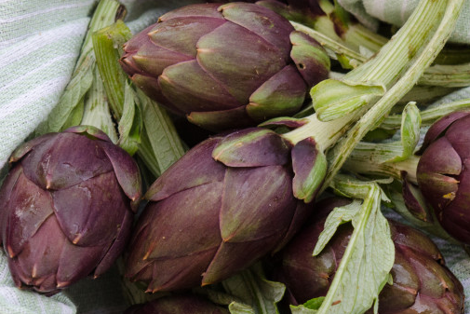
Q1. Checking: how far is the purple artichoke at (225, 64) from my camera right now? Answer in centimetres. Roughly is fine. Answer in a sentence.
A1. The range from the camera to the purple artichoke at (225, 64) is 52 centimetres.

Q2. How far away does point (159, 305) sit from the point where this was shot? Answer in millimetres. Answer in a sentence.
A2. Measured from the camera, point (159, 305) is 540 millimetres away.

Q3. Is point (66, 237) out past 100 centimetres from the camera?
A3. no

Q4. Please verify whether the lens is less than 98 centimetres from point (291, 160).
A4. yes

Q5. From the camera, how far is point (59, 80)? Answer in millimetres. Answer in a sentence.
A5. Relative to the camera, point (59, 80) sits at a depth of 556 millimetres.

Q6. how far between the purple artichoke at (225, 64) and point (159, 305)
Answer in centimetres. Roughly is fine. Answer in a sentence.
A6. In the real scene, the purple artichoke at (225, 64) and point (159, 305) are separated by 11 centimetres, point to point.

